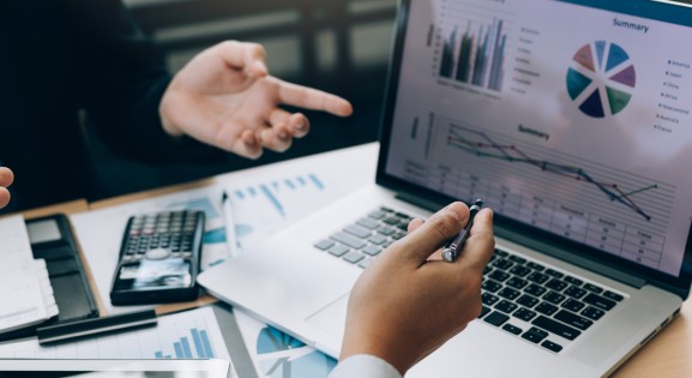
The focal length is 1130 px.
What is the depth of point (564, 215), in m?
1.074
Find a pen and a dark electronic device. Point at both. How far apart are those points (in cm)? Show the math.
Pen: pixel (95, 327), depth ≈ 101.4 cm
Dark electronic device: pixel (158, 258), depth ≈ 109.2 cm
Gap in the image plane ≈ 7.2 cm
Depth gap = 109.2 - 101.4 = 7.8 cm
Distance = √(gap in the image plane² + depth gap²) = √(7.2² + 7.8²) = 10.6 cm
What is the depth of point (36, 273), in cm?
107.8
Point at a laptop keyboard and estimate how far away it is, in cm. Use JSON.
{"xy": [504, 285], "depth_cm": 102.8}
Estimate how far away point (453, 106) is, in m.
1.137
